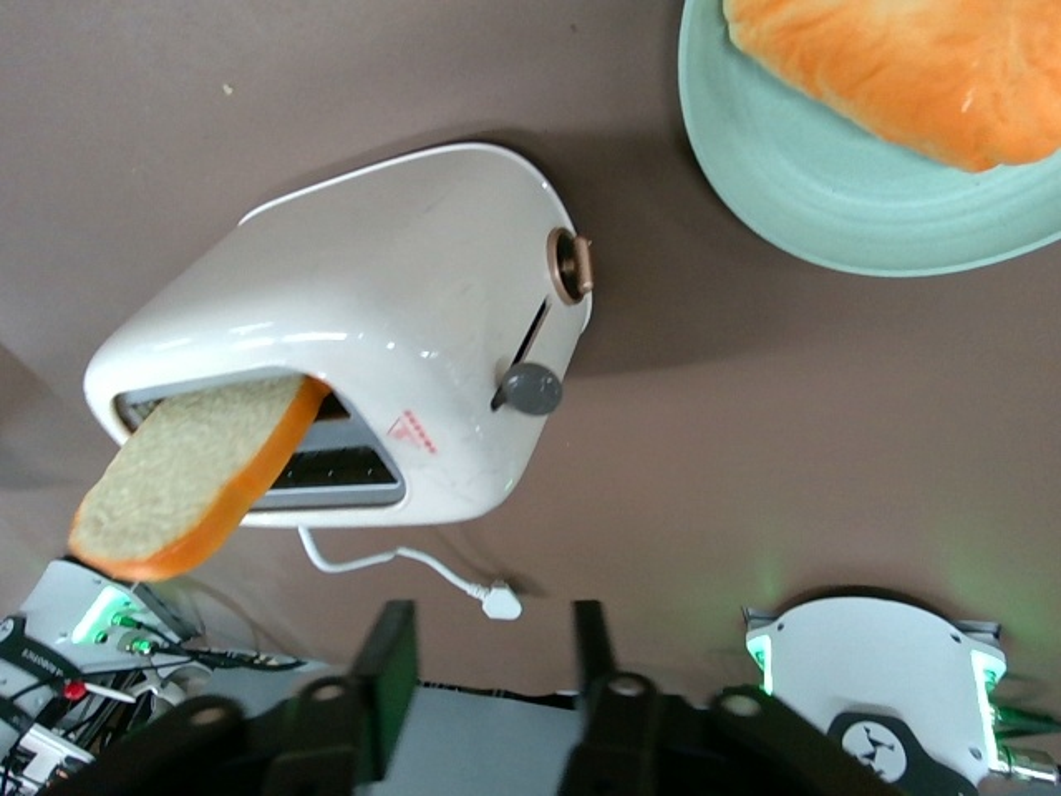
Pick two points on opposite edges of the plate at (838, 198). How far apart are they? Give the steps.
Actual size ≈ 16.8 cm
Edge pixels: (680, 93), (1030, 250)
Size in the image = √((1030 − 680)² + (250 − 93)²) = 384 px
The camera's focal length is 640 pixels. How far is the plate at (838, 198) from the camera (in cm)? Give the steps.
Distance = focal length × actual size ÷ size in the image = 640 × 16.8 ÷ 384 = 28.0 cm
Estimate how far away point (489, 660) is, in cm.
77.3
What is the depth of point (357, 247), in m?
0.262
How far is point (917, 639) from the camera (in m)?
0.463
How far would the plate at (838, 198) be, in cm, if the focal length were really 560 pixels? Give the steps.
Distance = focal length × actual size ÷ size in the image = 560 × 16.8 ÷ 384 = 24.5 cm
